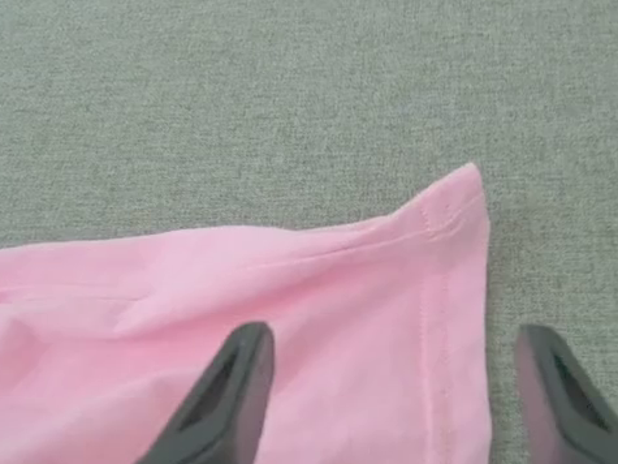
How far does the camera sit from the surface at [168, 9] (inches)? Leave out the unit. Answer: 12.9
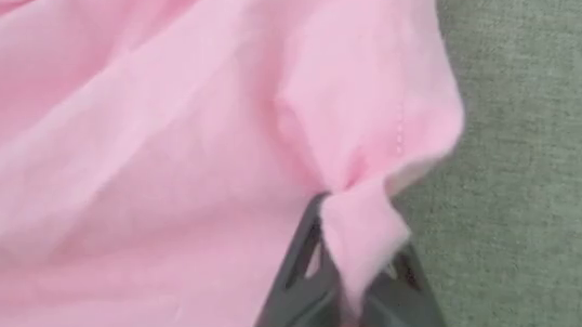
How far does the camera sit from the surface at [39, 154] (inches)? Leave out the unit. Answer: 5.8
